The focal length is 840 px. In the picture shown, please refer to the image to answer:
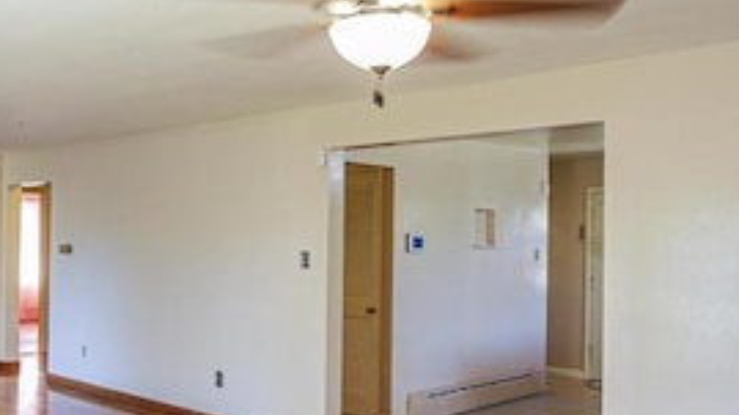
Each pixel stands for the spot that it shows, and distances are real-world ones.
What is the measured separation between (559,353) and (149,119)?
5333 millimetres

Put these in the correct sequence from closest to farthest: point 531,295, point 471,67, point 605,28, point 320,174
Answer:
1. point 605,28
2. point 471,67
3. point 320,174
4. point 531,295

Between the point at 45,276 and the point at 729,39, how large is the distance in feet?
23.9

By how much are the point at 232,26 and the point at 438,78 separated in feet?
4.96

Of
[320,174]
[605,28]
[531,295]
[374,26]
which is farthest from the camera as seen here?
[531,295]

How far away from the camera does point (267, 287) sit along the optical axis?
604 cm

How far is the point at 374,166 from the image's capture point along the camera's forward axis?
6.65m

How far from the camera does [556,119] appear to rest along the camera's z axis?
4.51m

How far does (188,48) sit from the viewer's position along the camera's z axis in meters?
3.88

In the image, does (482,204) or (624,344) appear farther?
(482,204)

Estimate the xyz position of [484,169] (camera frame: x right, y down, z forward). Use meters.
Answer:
(1.00, -0.33, 7.67)

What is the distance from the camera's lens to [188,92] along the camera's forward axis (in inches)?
198

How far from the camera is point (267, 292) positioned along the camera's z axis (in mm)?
6030

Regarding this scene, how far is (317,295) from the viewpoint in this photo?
5.69m

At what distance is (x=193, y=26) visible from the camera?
348 cm

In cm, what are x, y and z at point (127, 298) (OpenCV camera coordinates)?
(-212, 80, 719)

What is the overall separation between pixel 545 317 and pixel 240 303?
11.9 ft

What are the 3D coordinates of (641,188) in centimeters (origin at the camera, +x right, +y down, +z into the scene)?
(129, -9, 421)

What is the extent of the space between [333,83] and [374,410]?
9.75 feet

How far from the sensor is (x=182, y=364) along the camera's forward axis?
6.65 metres

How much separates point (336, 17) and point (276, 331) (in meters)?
3.78

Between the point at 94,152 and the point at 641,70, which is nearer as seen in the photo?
the point at 641,70

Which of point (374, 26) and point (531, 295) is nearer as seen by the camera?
point (374, 26)
